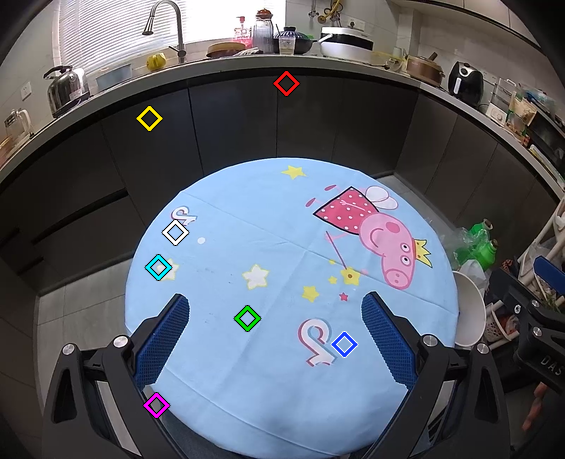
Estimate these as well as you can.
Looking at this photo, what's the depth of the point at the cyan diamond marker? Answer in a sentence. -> The camera is separated from the point at the cyan diamond marker by 29.9 centimeters.
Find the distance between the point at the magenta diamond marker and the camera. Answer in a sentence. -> From the viewpoint of this photo, the point at the magenta diamond marker is 56.8 centimeters away.
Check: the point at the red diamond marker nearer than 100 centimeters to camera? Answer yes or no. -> yes
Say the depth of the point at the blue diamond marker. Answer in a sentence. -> The distance from the camera to the point at the blue diamond marker is 23.5 centimeters.
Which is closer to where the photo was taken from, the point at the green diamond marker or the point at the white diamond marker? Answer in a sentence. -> In this photo, of the point at the green diamond marker and the point at the white diamond marker, the one closer to the camera is the point at the green diamond marker.
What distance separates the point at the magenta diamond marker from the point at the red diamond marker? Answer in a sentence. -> A straight line from the point at the magenta diamond marker to the point at the red diamond marker would be 138.3 centimeters long.
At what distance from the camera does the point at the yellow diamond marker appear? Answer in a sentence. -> From the viewpoint of this photo, the point at the yellow diamond marker is 57.1 centimeters away.
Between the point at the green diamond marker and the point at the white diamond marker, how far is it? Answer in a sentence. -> distance from the point at the white diamond marker to the point at the green diamond marker is roughly 19.7 centimeters
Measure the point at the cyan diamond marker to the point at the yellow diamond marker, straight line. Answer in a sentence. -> The estimated distance from the point at the yellow diamond marker to the point at the cyan diamond marker is 58.7 centimeters.
